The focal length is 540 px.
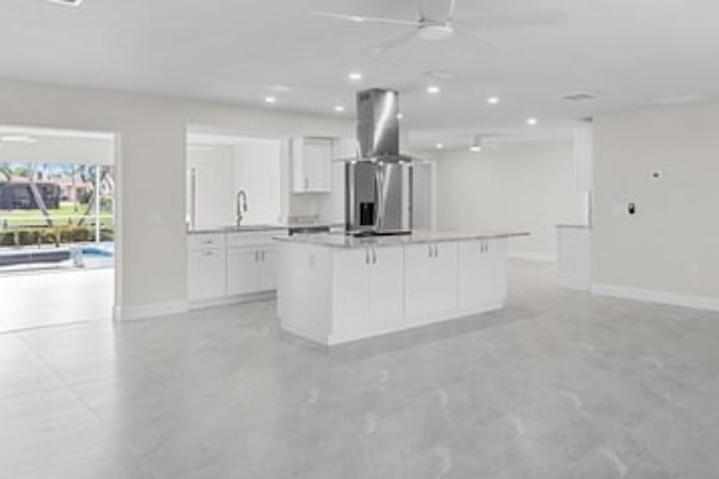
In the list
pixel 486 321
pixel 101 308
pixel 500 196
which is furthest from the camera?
pixel 500 196

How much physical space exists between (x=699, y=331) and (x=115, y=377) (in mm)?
5329

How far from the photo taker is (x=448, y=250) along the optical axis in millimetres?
5780

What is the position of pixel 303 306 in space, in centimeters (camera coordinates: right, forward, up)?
(-50, 538, -64)

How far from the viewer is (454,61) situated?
445 cm

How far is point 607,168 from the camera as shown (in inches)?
282

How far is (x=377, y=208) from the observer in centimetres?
576

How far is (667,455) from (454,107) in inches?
201

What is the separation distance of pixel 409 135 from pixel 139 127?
16.1 ft

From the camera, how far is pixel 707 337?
4908mm

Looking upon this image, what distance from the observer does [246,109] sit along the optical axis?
7.16 metres

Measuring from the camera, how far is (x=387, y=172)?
18.7 feet

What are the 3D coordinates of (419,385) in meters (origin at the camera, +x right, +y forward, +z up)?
(0.46, 3.88, -1.03)

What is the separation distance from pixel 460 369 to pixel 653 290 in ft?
13.3

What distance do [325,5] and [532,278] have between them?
6.70 metres

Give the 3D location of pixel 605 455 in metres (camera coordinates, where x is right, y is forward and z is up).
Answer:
(1.28, 2.71, -1.11)

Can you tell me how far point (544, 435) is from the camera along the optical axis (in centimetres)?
298

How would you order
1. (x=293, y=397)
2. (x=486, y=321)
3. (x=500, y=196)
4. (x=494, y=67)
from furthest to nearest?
(x=500, y=196) > (x=486, y=321) > (x=494, y=67) > (x=293, y=397)

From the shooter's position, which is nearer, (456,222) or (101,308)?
(101,308)

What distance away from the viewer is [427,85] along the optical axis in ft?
18.2

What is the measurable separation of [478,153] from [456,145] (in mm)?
590
